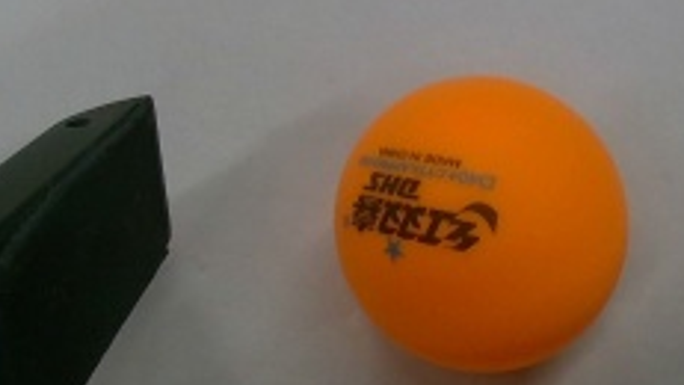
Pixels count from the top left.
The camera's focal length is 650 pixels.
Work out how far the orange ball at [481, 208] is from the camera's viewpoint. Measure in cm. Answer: I'd estimate 7.2 cm.
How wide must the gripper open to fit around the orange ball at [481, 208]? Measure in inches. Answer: That'd be about 1.4 in.
